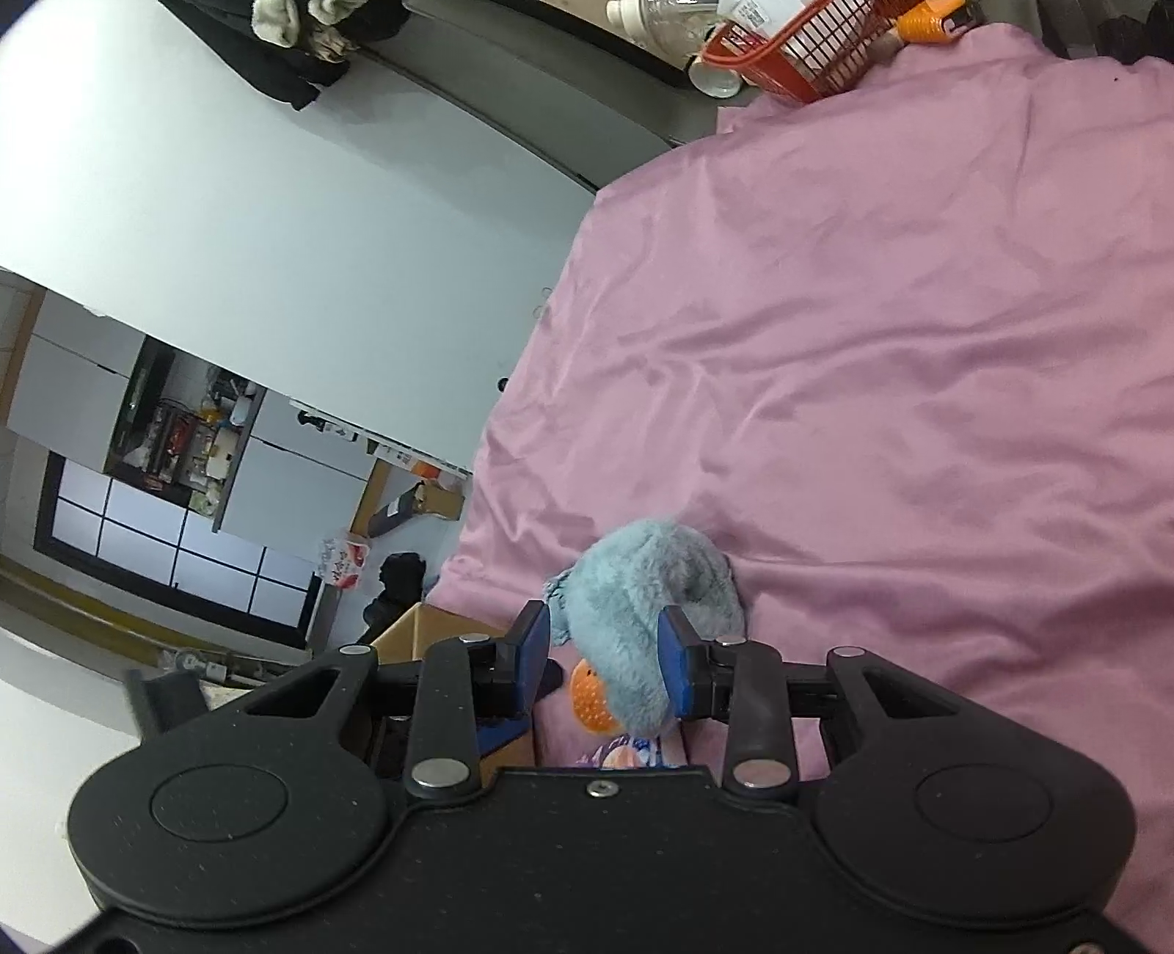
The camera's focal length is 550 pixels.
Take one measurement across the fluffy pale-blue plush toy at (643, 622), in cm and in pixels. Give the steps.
True size ≈ 8.2 cm
Edges: (590, 666), (725, 557)
Size in pixels = sqrt((725 - 590)^2 + (666 - 557)^2) = 174 px
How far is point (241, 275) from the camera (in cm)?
104.5
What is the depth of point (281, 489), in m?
2.234
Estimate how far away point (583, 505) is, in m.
0.395
